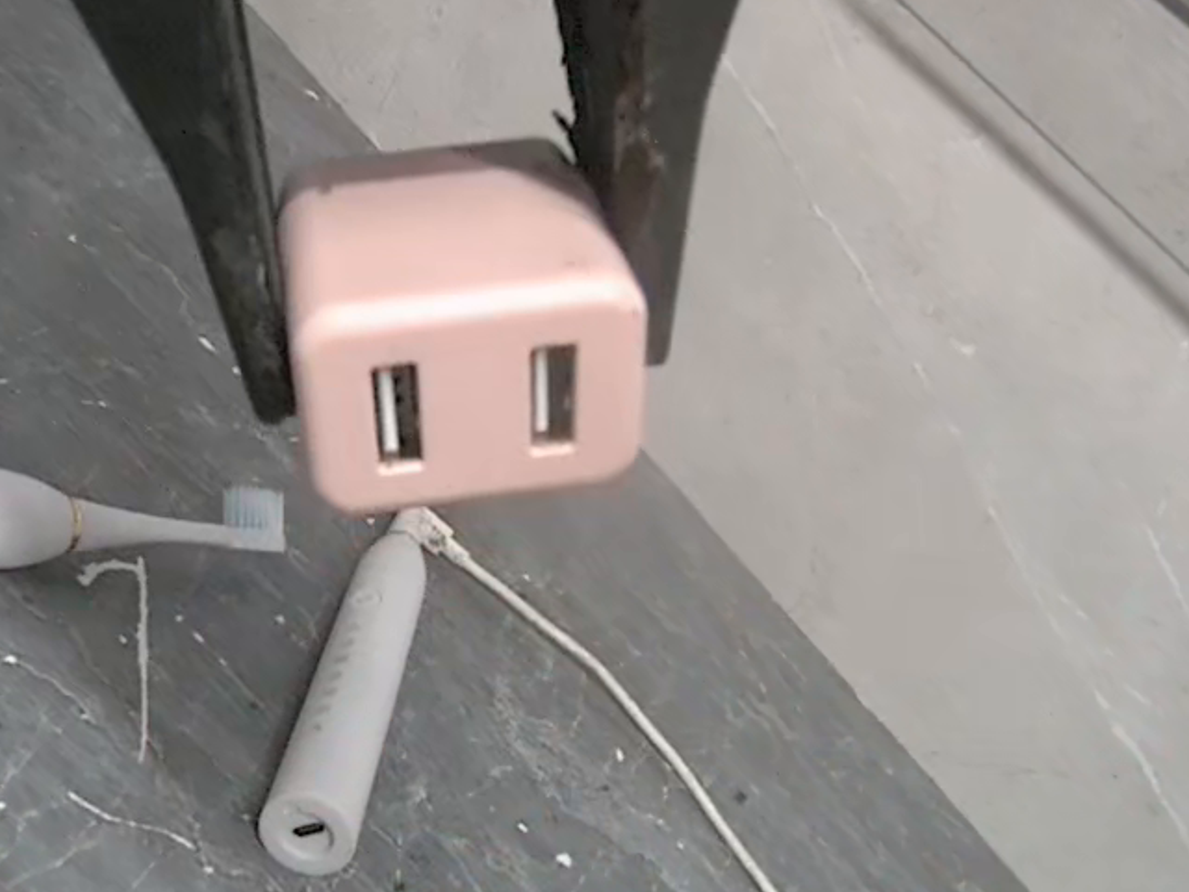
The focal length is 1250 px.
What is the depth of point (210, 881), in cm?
29.5
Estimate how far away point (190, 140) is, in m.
0.132
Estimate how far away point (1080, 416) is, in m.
0.568
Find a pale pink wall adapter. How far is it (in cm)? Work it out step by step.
Location: (462, 297)
Edge pixels: (291, 345), (645, 302)
Size in pixels = sqrt((645 - 291)^2 + (345 - 302)^2) = 357 px
Real size: about 3.9 cm
Depth = focal length * real size / size in pixels = 1250 * 3.9 / 357 = 13.7 cm
